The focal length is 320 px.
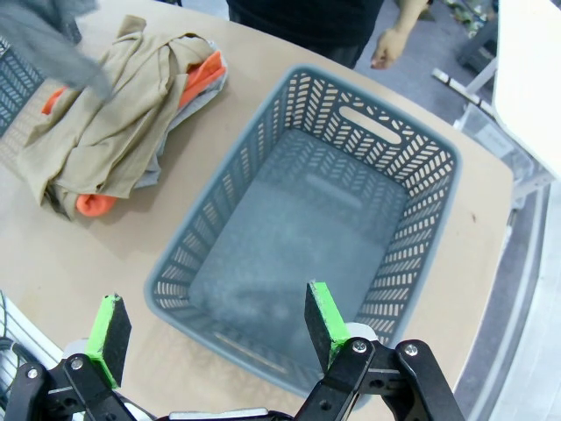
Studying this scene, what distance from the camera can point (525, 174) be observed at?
149.7 cm

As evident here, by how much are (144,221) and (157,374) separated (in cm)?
19.9

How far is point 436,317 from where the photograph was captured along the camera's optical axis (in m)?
0.393

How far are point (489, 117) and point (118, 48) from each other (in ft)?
5.940

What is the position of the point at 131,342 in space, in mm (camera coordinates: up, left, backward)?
(-157, 188, -356)

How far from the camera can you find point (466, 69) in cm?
172.0

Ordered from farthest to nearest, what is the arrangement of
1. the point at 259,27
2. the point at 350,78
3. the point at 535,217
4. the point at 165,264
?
the point at 535,217 → the point at 259,27 → the point at 350,78 → the point at 165,264

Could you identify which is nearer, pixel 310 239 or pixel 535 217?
pixel 310 239

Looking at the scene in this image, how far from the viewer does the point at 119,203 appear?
1.318 ft

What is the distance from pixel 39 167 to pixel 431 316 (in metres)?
0.555

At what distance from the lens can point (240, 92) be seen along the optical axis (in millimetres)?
461

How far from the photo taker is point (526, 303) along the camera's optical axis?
1260mm

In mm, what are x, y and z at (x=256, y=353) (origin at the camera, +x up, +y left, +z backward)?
(-140, 24, -314)

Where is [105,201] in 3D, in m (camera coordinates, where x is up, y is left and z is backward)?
(0.021, 0.205, -0.340)

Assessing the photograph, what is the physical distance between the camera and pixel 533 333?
1.150 m

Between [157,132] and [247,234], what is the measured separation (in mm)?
167

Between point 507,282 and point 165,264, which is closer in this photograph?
point 165,264

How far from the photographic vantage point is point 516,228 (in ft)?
4.480

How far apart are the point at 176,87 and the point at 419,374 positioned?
1.190 ft

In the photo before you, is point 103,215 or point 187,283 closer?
point 187,283

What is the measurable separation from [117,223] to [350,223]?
1.028ft

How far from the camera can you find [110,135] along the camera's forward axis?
0.329 meters

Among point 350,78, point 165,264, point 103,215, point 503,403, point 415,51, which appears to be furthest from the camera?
point 415,51
